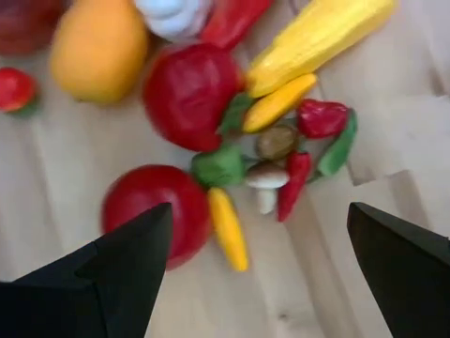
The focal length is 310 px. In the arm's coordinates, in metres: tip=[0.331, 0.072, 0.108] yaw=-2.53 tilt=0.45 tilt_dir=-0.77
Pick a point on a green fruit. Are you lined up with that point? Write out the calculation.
Green fruit: at (217, 165)
Spot straight below the gripper: (269, 205)
Error right in the picture ≈ -0.034 m
Error up in the picture ≈ 0.026 m
Picture right, in the arm's axes = (cos(yaw), sin(yaw)) = (cos(-2.53), sin(-2.53)) = (-0.819, -0.574)
Picture up, in the arm's axes = (-sin(yaw), cos(yaw)) = (0.574, -0.819)
Move = error right × picture right + error up × picture up = -0.034 × (-0.819, -0.574) + 0.026 × (0.574, -0.819) = (0.043, -0.002) m
Target = tip + move = (0.331, 0.072) + (0.043, -0.002) = (0.374, 0.070) m
Distance to move = √(0.043² + (-0.002)²) = 0.043 m
Lined up (within 0.02 m)? 0.043 ≥ 0.02, so no
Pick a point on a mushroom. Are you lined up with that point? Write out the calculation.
Mushroom: at (266, 177)
Spot straight below the gripper: (269, 205)
Error right in the picture ≈ -0.001 m
Error up in the picture ≈ 0.019 m
Picture right, in the arm's axes = (cos(yaw), sin(yaw)) = (cos(-2.53), sin(-2.53)) = (-0.819, -0.574)
Picture up, in the arm's axes = (-sin(yaw), cos(yaw)) = (0.574, -0.819)
Move = error right × picture right + error up × picture up = -0.001 × (-0.819, -0.574) + 0.019 × (0.574, -0.819) = (0.012, -0.015) m
Target = tip + move = (0.331, 0.072) + (0.012, -0.015) = (0.343, 0.057) m
Distance to move = √(0.012² + (-0.015)²) = 0.019 m
Lined up (within 0.02 m)? 0.019 < 0.02, so yes
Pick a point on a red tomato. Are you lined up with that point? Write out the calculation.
Red tomato: at (8, 85)
Spot straight below the gripper: (269, 205)
Error right in the picture ≈ -0.183 m
Error up in the picture ≈ 0.084 m
Picture right, in the arm's axes = (cos(yaw), sin(yaw)) = (cos(-2.53), sin(-2.53)) = (-0.819, -0.574)
Picture up, in the arm's axes = (-sin(yaw), cos(yaw)) = (0.574, -0.819)
Move = error right × picture right + error up × picture up = -0.183 × (-0.819, -0.574) + 0.084 × (0.574, -0.819) = (0.198, 0.036) m
Target = tip + move = (0.331, 0.072) + (0.198, 0.036) = (0.529, 0.108) m
Distance to move = √(0.198² + 0.036²) = 0.201 m
Lined up (within 0.02 m)? 0.201 ≥ 0.02, so no
